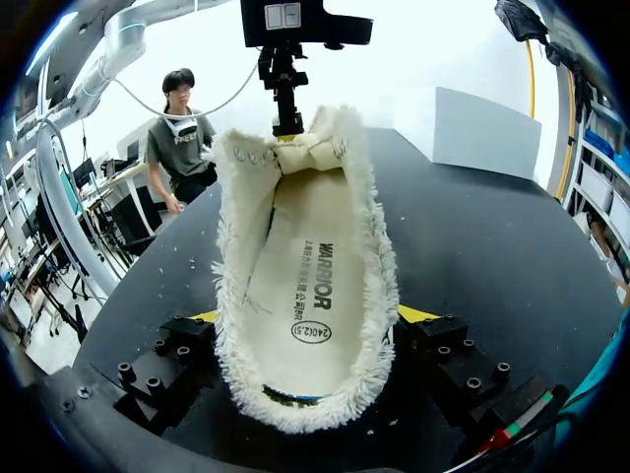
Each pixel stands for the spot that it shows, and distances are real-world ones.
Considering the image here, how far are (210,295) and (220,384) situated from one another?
0.227 ft

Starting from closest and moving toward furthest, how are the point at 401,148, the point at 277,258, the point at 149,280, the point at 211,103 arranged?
1. the point at 277,258
2. the point at 149,280
3. the point at 401,148
4. the point at 211,103

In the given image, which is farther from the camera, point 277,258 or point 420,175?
point 420,175

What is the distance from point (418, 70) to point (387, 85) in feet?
0.557

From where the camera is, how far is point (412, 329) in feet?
0.240

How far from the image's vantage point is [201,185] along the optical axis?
1156mm

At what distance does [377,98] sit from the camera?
76.5cm

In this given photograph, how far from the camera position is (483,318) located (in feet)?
0.307

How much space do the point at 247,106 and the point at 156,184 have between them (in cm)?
72.0

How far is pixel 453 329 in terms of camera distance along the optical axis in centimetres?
6.1

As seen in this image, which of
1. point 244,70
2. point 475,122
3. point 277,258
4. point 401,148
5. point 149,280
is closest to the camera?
point 277,258

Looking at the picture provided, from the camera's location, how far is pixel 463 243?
0.150 metres

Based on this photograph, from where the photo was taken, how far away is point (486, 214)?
0.181 m

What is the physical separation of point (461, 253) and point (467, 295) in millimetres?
43

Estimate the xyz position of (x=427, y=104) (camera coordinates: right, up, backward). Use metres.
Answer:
(0.205, 0.238, -0.288)

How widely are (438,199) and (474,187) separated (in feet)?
0.308

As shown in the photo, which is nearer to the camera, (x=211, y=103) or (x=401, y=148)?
(x=401, y=148)

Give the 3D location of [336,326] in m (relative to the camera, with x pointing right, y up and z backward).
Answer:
(0.010, -0.044, -0.093)

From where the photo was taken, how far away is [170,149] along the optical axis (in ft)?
2.984

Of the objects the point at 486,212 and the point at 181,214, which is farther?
the point at 181,214

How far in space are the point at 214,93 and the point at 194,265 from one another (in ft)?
4.321

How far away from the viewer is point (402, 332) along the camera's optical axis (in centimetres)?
8.1

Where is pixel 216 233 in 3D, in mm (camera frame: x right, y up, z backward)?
(-103, 1, -198)
